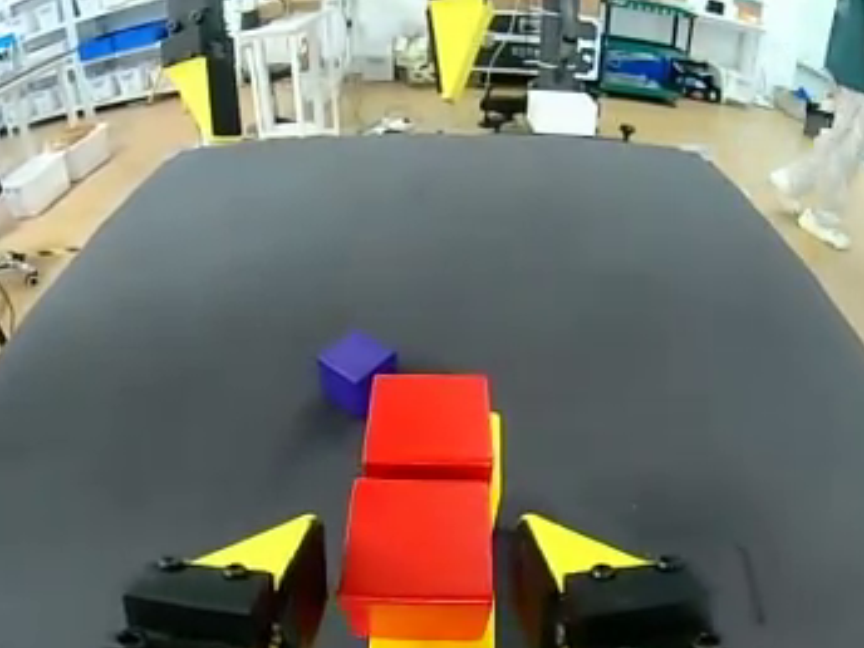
Adding atmospheric haze in post, where far objects fade toward gray, which of the small purple cube at 352,360 or the small red cube at 430,418 would fade more toward gray? the small purple cube
With a depth crop keeping only points farther than some threshold, which of the small purple cube at 352,360 or the small red cube at 430,418 could be kept while the other is removed? the small purple cube
